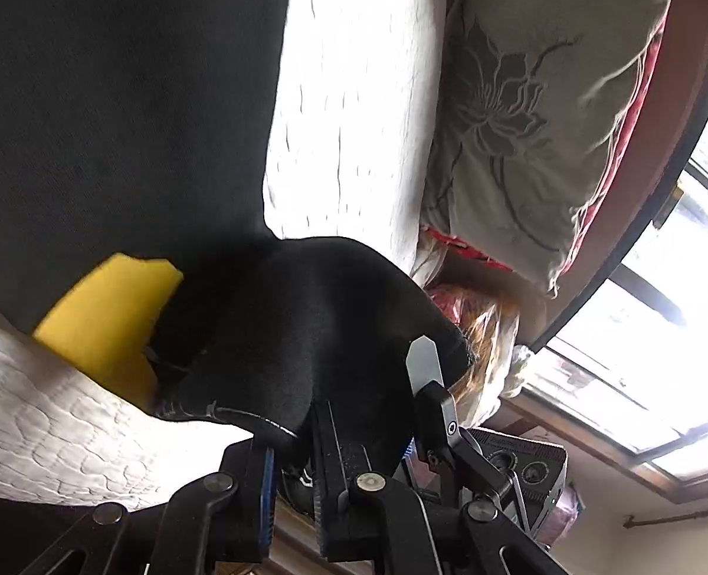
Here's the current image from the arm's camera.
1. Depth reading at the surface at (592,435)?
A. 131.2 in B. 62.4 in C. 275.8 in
B
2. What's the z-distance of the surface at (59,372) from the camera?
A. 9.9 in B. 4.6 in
B
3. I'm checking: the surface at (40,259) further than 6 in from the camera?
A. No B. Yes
A
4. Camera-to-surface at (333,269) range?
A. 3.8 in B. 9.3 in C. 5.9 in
C
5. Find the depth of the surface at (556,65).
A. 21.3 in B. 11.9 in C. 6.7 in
B
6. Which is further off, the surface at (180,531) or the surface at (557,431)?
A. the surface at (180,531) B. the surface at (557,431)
B
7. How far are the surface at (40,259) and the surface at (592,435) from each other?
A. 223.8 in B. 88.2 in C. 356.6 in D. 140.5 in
B
